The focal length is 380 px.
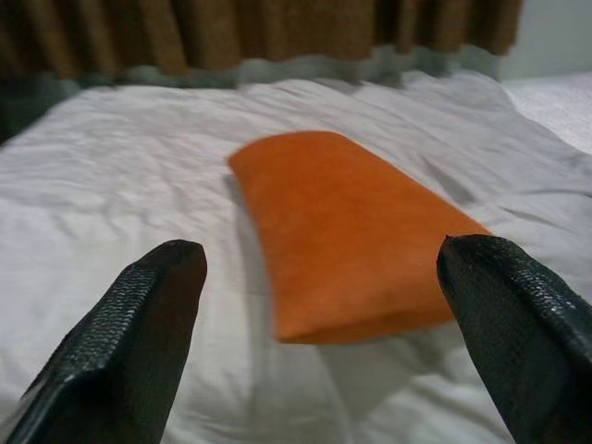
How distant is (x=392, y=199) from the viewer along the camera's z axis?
397mm

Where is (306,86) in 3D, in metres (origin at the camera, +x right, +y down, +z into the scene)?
(0.025, -0.392, 1.080)

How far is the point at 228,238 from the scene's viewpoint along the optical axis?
0.56 m

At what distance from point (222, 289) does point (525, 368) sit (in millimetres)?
445

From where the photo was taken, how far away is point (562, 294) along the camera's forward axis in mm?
66

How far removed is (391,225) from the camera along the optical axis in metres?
0.36

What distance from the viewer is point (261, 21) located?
102.9cm

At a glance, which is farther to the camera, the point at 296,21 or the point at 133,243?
the point at 296,21

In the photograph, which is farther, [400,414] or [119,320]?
[400,414]

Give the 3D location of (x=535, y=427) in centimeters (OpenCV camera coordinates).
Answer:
(4.2, 3.6, 6.5)

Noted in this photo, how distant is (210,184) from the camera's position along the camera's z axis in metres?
0.70

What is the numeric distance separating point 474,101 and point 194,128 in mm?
696

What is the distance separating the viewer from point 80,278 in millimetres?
519

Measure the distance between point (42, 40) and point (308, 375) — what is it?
111.5cm

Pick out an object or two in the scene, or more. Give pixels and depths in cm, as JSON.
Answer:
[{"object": "duvet", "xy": [111, 203], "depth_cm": 65.8}]

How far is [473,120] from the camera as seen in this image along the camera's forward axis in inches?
33.30

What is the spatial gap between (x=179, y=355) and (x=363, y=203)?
325 mm

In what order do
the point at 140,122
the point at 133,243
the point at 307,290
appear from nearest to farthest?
the point at 307,290, the point at 133,243, the point at 140,122
